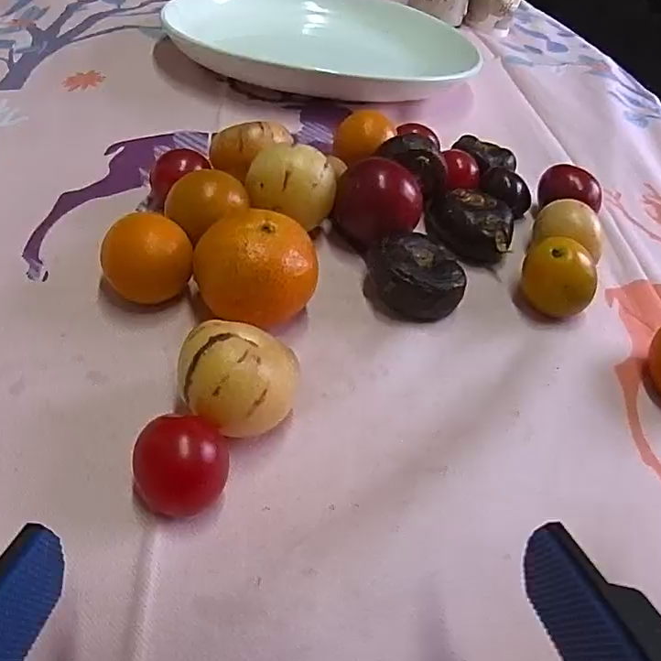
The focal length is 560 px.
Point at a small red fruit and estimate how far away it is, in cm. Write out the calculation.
Location: (379, 198)
Opposite edges: (331, 216), (419, 182)
Span in pixels = sqrt((419 - 331)**2 + (216 - 182)**2) = 94 px
Actual span ~ 4.3 cm
Depth = focal length * actual span / span in pixels = 560 * 4.3 / 94 = 25.6 cm
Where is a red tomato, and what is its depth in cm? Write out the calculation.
Location: (180, 454)
Opposite edges: (180, 415), (180, 516)
Span in pixels = 516 - 415 = 101 px
Actual span ~ 3.0 cm
Depth = focal length * actual span / span in pixels = 560 * 3.0 / 101 = 16.6 cm
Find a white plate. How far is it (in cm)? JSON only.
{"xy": [318, 40], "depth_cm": 42.4}
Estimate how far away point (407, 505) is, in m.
0.177
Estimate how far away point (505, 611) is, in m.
0.154
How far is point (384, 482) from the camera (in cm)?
18.2
